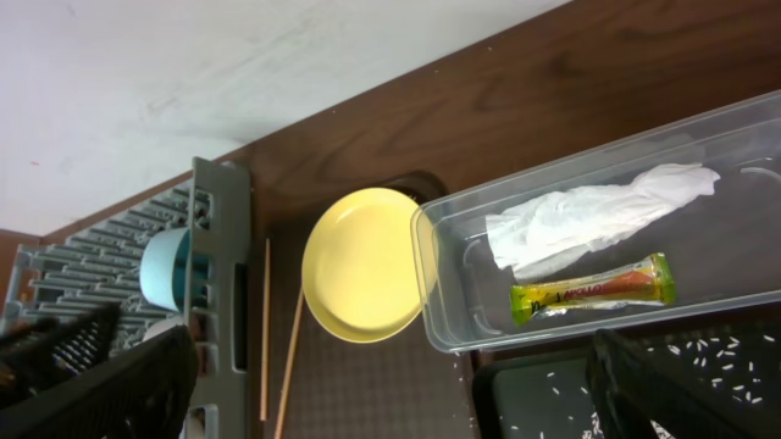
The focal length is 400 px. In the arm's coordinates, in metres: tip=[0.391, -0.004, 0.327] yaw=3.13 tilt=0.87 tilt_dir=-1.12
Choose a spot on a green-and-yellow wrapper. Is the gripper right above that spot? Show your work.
Green-and-yellow wrapper: at (636, 284)
Where the gripper would land: (554, 355)
Gap right in the image ≈ 0.075 m
Gap up in the image ≈ 0.059 m
Image right, in the arm's axes = (cos(yaw), sin(yaw)) = (cos(3.13), sin(3.13)) = (-1.000, 0.012)
Image up, in the arm's axes = (-sin(yaw), cos(yaw)) = (-0.012, -1.000)
Move = gap right × image right + gap up × image up = 0.075 × (-1.000, 0.012) + 0.059 × (-0.012, -1.000) = (-0.076, -0.058) m
Target = tip + move = (0.391, -0.004) + (-0.076, -0.058) = (0.315, -0.062) m
Length of the move = √((-0.076)² + (-0.058)²) = 0.096 m
Lined up (within 0.02 m)? 0.096 ≥ 0.02, so no
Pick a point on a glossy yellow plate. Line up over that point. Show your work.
Glossy yellow plate: at (359, 279)
Where the gripper would land: (554, 355)
Gap right in the image ≈ -0.216 m
Gap up in the image ≈ 0.090 m
Image right, in the arm's axes = (cos(yaw), sin(yaw)) = (cos(3.13), sin(3.13)) = (-1.000, 0.012)
Image up, in the arm's axes = (-sin(yaw), cos(yaw)) = (-0.012, -1.000)
Move = gap right × image right + gap up × image up = -0.216 × (-1.000, 0.012) + 0.090 × (-0.012, -1.000) = (0.215, -0.093) m
Target = tip + move = (0.391, -0.004) + (0.215, -0.093) = (0.606, -0.097) m
Length of the move = √(0.215² + (-0.093)²) = 0.234 m
Lined up before the move (within 0.02 m)? 0.234 ≥ 0.02, so no
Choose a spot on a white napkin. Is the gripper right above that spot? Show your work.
White napkin: at (570, 223)
Where the gripper would land: (554, 355)
Gap right in the image ≈ 0.032 m
Gap up in the image ≈ 0.117 m
Image right, in the arm's axes = (cos(yaw), sin(yaw)) = (cos(3.13), sin(3.13)) = (-1.000, 0.012)
Image up, in the arm's axes = (-sin(yaw), cos(yaw)) = (-0.012, -1.000)
Move = gap right × image right + gap up × image up = 0.032 × (-1.000, 0.012) + 0.117 × (-0.012, -1.000) = (-0.033, -0.117) m
Target = tip + move = (0.391, -0.004) + (-0.033, -0.117) = (0.358, -0.121) m
Length of the move = √((-0.033)² + (-0.117)²) = 0.122 m
Lined up (within 0.02 m)? 0.122 ≥ 0.02, so no
